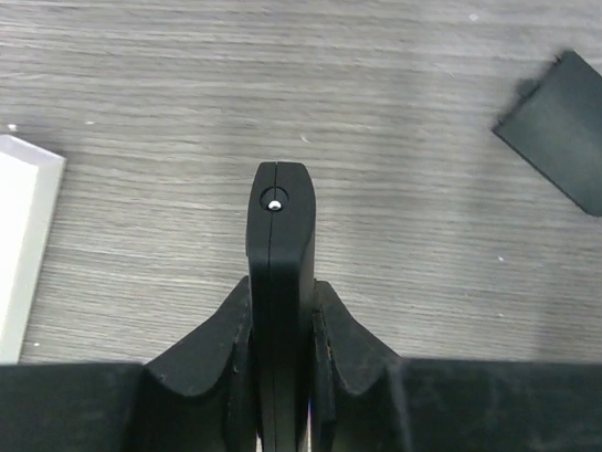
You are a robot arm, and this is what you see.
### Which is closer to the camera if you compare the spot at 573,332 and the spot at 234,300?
The spot at 234,300 is in front.

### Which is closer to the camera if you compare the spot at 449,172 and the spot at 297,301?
The spot at 297,301 is in front.

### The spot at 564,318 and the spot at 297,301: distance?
Around 6.5 inches.

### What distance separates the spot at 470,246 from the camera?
Roughly 8.0 inches.

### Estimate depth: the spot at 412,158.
Somewhere near 7.7 inches.

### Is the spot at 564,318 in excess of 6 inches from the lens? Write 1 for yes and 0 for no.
1

